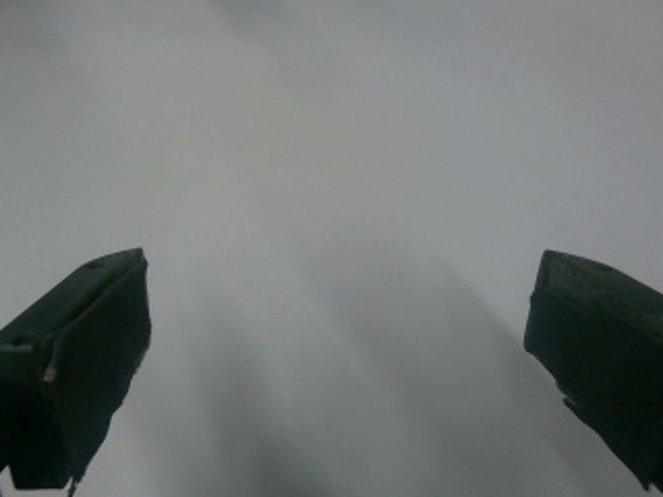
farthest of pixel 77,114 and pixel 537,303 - pixel 77,114
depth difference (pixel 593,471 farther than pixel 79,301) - 0.067 m
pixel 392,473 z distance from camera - 0.131 m
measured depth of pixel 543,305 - 0.090 m
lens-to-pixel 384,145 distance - 0.213 m
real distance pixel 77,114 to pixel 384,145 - 0.154 m
